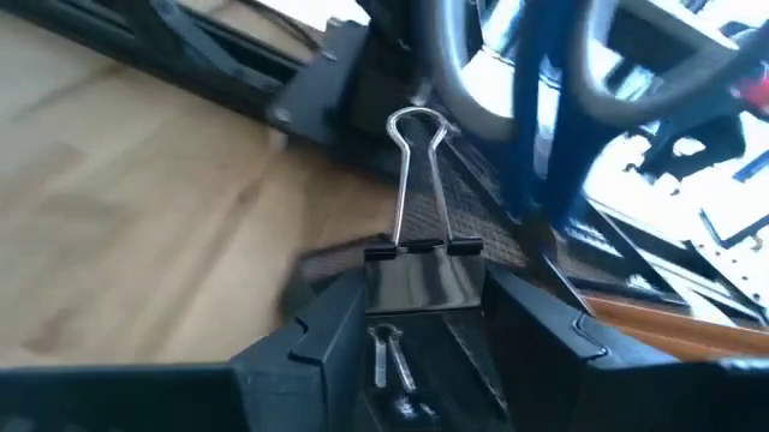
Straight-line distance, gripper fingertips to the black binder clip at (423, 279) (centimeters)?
Approximately 0.5 cm.
